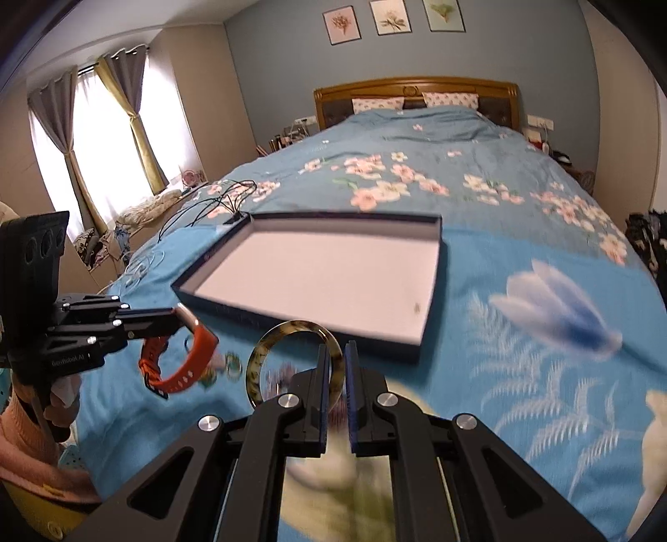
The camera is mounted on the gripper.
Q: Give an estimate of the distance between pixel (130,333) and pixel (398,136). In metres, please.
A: 1.337 m
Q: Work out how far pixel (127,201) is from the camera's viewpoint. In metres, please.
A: 1.761 m
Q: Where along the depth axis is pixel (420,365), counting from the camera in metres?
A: 0.182 m
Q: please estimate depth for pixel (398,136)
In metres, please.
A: 1.102 m
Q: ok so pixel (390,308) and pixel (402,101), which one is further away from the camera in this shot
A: pixel (402,101)
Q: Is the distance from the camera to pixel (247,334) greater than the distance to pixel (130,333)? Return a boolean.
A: true
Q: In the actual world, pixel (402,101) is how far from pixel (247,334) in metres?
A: 2.144 m
